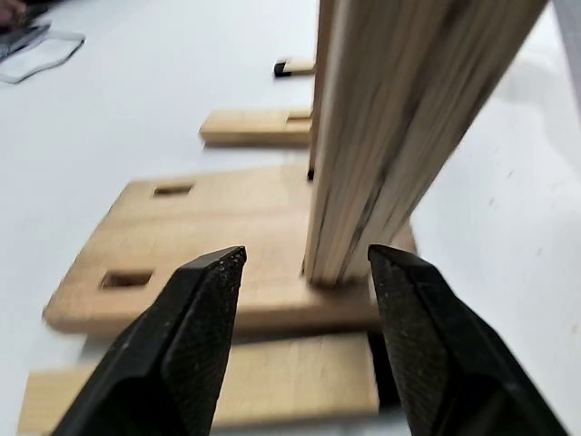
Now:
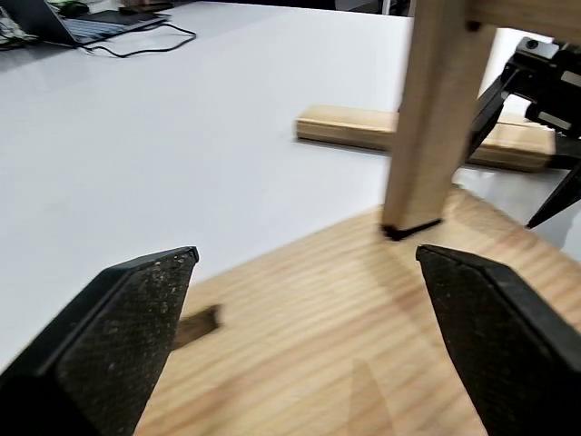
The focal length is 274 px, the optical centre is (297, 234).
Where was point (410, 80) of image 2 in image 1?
moved
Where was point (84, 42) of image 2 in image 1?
out of view
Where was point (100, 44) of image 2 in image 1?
out of view
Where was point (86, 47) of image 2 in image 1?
out of view
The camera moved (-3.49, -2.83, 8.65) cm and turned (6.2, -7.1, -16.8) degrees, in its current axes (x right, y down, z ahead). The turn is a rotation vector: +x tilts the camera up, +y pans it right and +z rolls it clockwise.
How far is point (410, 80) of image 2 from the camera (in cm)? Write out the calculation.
In image 1: it moved, so can't triangulate
Depth by eye ≈ 12.2 cm
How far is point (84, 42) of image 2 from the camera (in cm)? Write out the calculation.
In image 1: out of view, so can't triangulate
Depth by eye ≈ 57.9 cm
